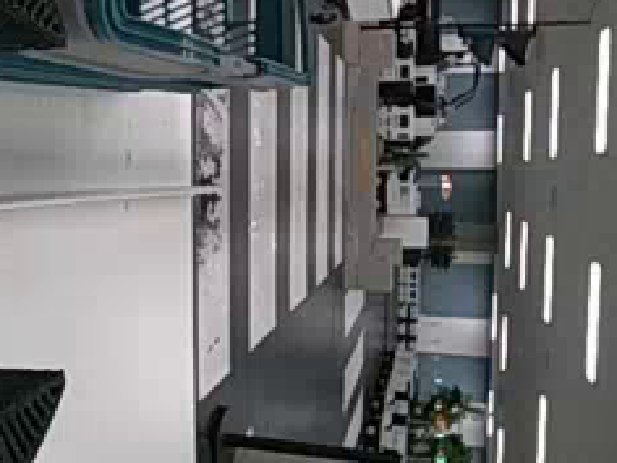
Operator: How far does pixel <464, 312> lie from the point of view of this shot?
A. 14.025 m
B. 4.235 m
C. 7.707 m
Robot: A
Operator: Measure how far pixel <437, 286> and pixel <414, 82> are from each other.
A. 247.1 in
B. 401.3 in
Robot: A
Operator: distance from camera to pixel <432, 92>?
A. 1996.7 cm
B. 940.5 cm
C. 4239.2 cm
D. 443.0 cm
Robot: B
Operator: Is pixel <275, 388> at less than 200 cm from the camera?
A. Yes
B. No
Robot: B
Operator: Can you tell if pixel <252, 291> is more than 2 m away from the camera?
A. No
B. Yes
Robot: B
